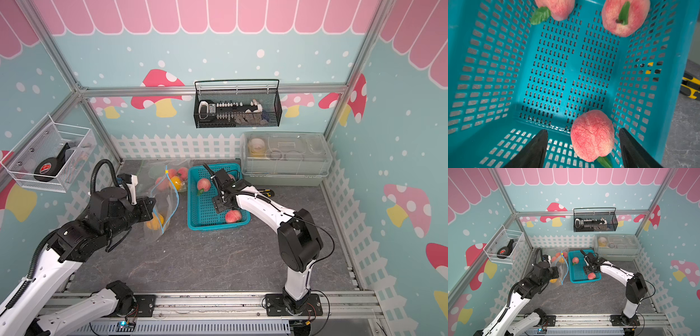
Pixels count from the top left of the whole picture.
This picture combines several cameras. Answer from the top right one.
required gripper move to reach the teal basket seen at <492, 74> - 14.1 centimetres to the left, then 3.2 centimetres up, then 7.4 centimetres forward
the peach seen at <592, 136> along-axis distance ahead of gripper - 3.2 centimetres
L/R offset from the fingertips to the peach seen at <592, 136> - 1.3 centimetres to the right
